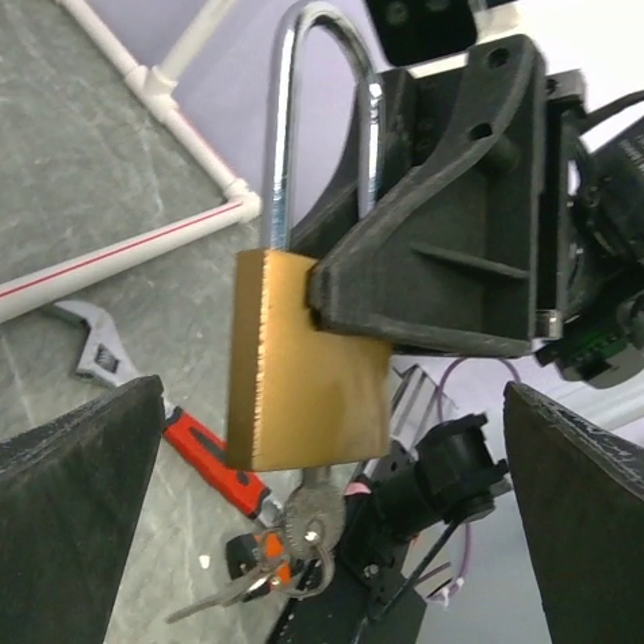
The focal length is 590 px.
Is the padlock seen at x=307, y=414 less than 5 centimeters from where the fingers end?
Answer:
yes
